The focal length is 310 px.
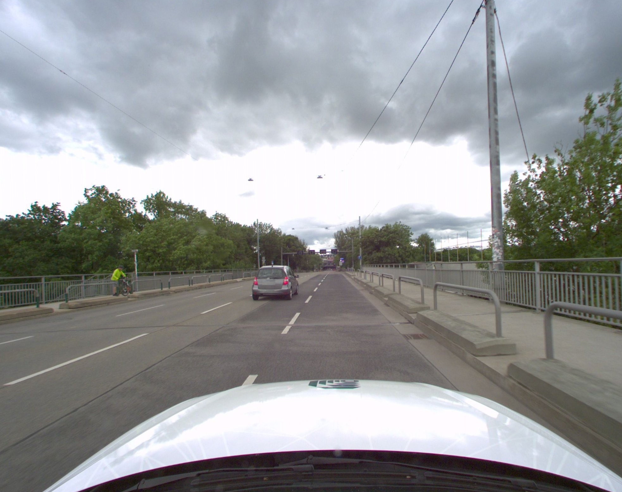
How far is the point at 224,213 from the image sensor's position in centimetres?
6783

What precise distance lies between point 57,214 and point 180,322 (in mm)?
46410

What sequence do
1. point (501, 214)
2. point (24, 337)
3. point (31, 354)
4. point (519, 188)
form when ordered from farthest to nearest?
point (519, 188) → point (501, 214) → point (24, 337) → point (31, 354)

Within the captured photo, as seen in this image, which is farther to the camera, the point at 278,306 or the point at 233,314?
the point at 278,306

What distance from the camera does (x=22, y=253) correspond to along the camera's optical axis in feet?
120

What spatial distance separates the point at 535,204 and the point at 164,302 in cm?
1642

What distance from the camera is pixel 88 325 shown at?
355 inches

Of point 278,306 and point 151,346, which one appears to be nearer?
point 151,346

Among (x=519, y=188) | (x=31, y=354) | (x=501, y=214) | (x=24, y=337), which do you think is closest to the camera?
(x=31, y=354)

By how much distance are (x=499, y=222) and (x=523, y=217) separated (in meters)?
1.34

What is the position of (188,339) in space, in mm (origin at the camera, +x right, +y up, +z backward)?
(-2589, -1978, -6592)

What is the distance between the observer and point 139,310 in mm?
12054

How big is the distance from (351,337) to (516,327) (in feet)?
11.0

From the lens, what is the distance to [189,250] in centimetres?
3533

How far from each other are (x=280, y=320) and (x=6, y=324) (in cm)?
889

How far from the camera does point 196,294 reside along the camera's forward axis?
63.1 ft

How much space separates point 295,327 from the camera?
25.0 feet

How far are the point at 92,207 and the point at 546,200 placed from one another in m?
48.8

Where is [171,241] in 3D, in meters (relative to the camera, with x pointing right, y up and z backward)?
(-15.82, 0.40, -36.19)

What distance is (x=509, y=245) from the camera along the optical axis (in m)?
12.0

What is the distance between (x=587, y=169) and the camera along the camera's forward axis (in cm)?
840

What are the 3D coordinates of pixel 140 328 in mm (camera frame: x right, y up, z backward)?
(-4428, -2137, -8205)

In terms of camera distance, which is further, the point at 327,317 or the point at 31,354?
the point at 327,317
